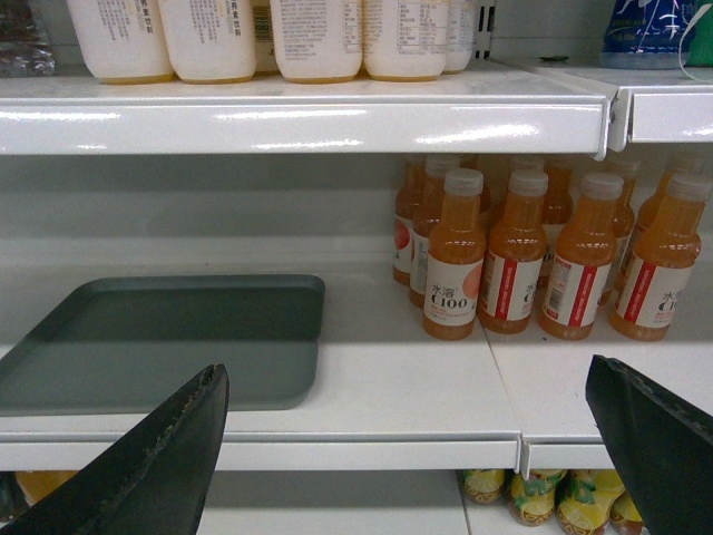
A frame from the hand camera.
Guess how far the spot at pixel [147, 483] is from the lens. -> It's about 6.8 centimetres away.
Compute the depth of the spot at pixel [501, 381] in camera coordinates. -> The camera is 47.3 centimetres from the spot at pixel [501, 381].
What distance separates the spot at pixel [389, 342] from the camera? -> Approximately 52.6 centimetres.
